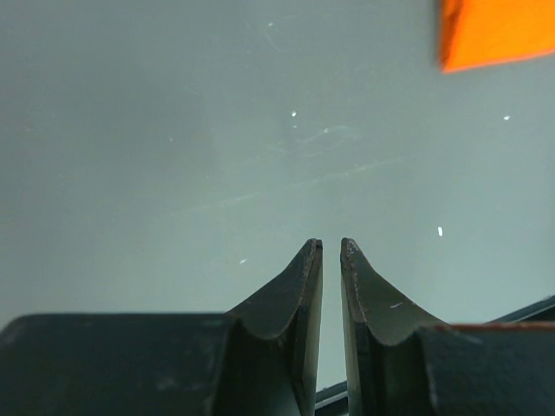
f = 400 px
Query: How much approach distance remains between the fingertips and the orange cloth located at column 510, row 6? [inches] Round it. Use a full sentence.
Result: Projected onto the approach axis, the distance from the fingertips to the orange cloth located at column 510, row 6 comes to 6 inches.
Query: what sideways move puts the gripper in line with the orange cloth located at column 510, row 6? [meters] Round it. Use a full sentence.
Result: To line the gripper up with the orange cloth located at column 510, row 6, it needs to move 0.10 meters right.
